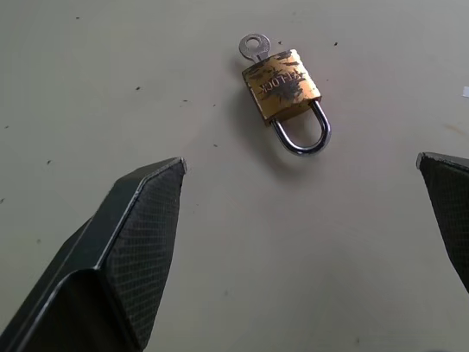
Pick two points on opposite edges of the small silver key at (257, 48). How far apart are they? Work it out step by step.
Physical span: about 1.4 cm
Endpoints: (239, 48), (269, 48)
Span in pixels = 269 - 239 = 30 px
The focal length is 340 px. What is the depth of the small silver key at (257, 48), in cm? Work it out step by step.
Distance from the camera = focal length * physical span / span in pixels = 340 * 1.4 / 30 = 15.9 cm
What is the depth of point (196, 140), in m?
0.140
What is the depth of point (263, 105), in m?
0.133
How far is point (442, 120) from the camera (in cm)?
13.4
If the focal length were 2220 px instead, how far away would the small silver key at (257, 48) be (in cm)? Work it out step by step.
Distance from the camera = focal length * physical span / span in pixels = 2220 * 1.4 / 30 = 103.6 cm
